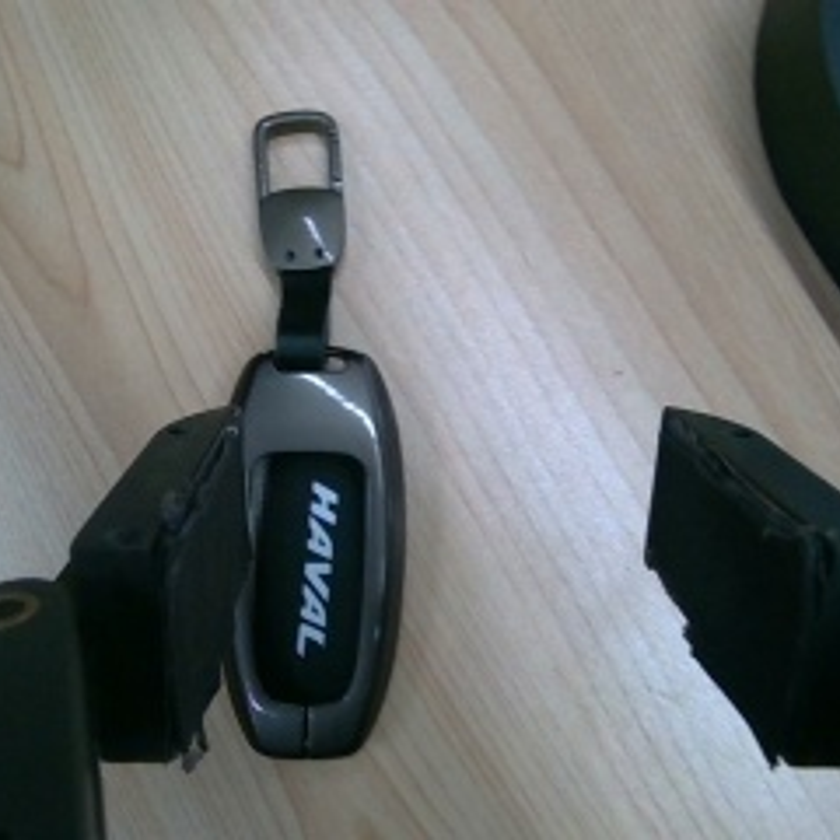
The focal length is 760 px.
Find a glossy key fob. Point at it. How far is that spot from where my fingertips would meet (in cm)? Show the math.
Where the fingertips would meet: at (444, 463), depth ≈ 11.2 cm
Glossy key fob: at (309, 659), depth ≈ 16.0 cm
Forward = object depth - fingertip depth = 16.0 - 11.2 = 4.8 cm
Right of the fingertips ≈ -2.4 cm
Down from the fingertips ≈ 4.4 cm
Total distance = √(forward² + right² + down²) = √(4.8² + (-2.4)² + 4.4²) = 6.9 cm
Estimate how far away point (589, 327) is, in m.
0.187
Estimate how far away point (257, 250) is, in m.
0.188
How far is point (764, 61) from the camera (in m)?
0.192
